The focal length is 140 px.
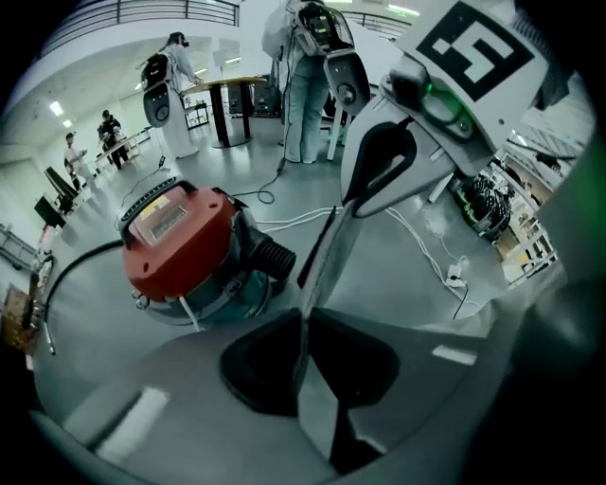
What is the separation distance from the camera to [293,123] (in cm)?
97.3

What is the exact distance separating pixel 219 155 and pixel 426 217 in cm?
206.2

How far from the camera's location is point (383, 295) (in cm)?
56.2

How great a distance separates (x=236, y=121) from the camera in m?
2.56

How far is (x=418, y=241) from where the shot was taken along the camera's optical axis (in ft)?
2.53

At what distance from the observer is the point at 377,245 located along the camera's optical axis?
72.4cm

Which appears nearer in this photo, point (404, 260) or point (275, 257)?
point (275, 257)

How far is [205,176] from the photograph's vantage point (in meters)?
1.01

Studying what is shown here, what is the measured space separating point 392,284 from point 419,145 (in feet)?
2.19

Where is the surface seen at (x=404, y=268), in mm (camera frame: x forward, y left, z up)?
(649, -532, -145)

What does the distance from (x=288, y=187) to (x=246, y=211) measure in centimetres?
75.7

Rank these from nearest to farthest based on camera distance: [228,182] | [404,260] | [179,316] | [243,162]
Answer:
1. [179,316]
2. [404,260]
3. [228,182]
4. [243,162]

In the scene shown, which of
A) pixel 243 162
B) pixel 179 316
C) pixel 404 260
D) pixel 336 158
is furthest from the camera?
pixel 336 158

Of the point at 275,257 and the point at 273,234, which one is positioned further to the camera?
the point at 273,234

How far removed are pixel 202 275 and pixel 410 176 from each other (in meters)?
0.26

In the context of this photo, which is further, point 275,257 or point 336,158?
point 336,158

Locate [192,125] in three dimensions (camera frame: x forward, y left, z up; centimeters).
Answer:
(252.0, 284.2, 298.1)

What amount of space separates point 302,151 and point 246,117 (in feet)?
3.71

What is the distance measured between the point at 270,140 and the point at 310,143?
821 mm

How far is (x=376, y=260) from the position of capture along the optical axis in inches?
26.35

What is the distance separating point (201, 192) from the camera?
0.20 meters

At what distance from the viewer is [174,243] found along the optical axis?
141mm

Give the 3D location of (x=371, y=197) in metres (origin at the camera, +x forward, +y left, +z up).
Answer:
(0.126, -0.066, 0.042)
